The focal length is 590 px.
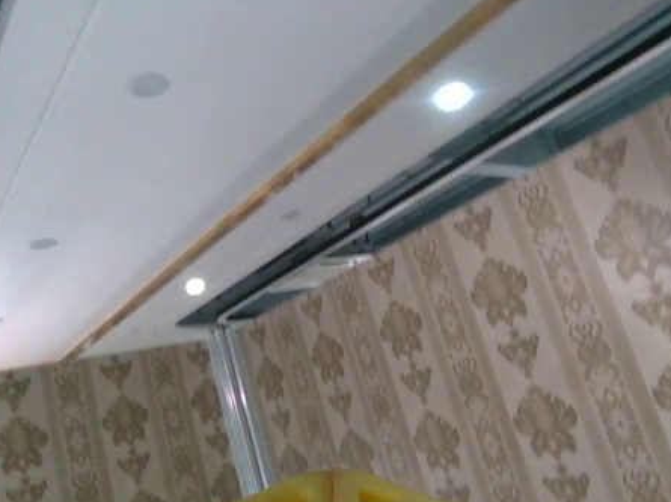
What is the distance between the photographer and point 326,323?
31.33 inches

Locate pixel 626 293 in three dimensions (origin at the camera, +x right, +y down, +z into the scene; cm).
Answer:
(25.1, 3.7, 50.8)

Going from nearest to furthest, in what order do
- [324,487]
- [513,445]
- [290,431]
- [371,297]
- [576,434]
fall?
1. [324,487]
2. [576,434]
3. [513,445]
4. [371,297]
5. [290,431]

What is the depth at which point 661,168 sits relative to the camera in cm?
48.6

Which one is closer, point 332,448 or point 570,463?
point 570,463

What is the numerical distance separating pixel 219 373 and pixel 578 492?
1.868 feet

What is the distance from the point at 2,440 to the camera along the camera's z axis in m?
0.717

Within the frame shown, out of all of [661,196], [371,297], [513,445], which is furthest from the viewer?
[371,297]

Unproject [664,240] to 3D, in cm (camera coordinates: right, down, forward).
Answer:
(27.0, -0.8, 48.6)

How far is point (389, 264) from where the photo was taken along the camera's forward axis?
709 millimetres

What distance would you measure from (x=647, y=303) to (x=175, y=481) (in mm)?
668

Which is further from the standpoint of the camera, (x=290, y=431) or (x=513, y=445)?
(x=290, y=431)

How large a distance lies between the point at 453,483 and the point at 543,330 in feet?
0.700

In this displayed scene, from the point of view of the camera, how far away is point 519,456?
58.9cm

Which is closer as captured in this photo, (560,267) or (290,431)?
(560,267)

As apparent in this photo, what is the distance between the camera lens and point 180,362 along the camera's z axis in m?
0.907

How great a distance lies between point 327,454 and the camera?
0.803m

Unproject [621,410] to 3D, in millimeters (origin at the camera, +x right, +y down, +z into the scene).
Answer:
(252, 141, 514)

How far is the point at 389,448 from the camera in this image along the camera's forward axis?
0.719 meters

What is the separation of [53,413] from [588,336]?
0.663 metres

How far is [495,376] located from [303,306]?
31.0 cm

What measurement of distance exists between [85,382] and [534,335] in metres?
0.599

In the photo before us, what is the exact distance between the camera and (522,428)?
0.586 meters
